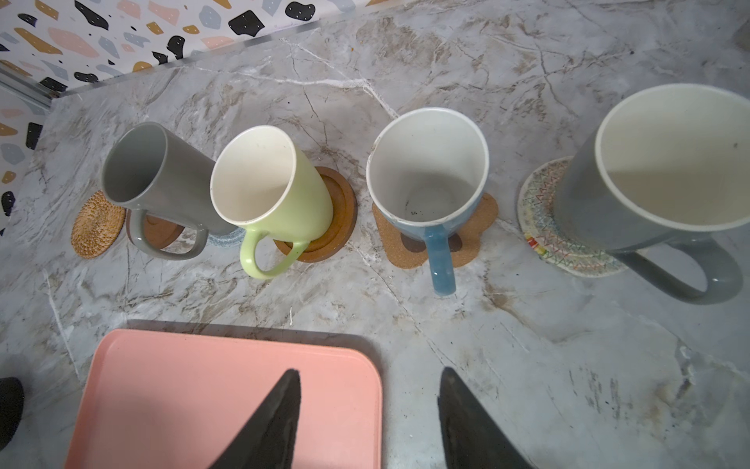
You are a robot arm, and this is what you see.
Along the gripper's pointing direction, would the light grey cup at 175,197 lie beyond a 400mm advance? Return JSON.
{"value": false}
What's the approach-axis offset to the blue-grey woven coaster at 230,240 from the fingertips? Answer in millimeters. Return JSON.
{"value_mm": 234}
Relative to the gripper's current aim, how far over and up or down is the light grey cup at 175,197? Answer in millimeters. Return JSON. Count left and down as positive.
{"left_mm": 181, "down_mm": -2}
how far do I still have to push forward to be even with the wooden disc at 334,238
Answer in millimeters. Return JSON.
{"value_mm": 196}
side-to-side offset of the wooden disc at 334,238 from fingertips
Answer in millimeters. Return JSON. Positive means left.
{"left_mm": 35}
